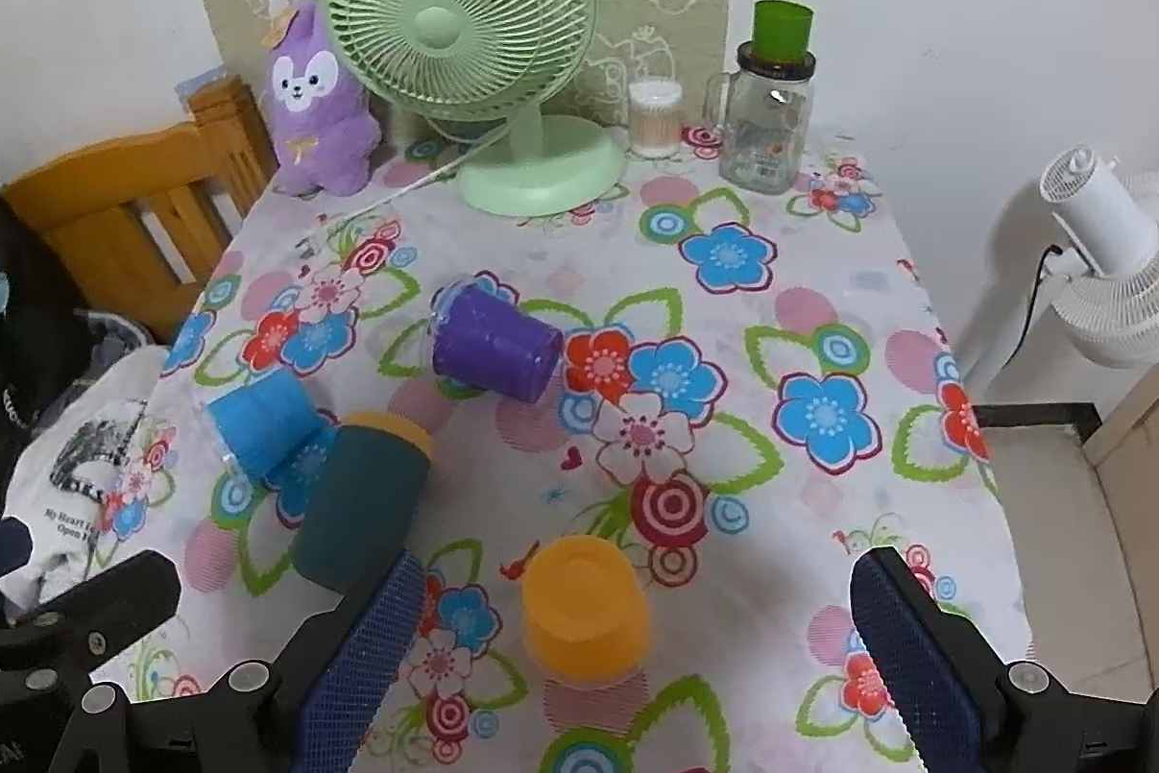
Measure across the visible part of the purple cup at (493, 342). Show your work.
Real size ≈ 6.0 cm
Edges: (476, 386), (508, 304)
Size in the image = √((508 - 476)² + (386 - 304)²) = 88 px
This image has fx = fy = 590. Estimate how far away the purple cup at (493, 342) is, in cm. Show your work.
Depth = focal length · real size / size in the image = 590 · 6.0 / 88 = 40.2 cm
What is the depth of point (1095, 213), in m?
0.510
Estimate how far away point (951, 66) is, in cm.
55.9
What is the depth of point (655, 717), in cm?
29.4
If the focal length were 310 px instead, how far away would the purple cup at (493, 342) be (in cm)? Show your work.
Depth = focal length · real size / size in the image = 310 · 6.0 / 88 = 21.1 cm
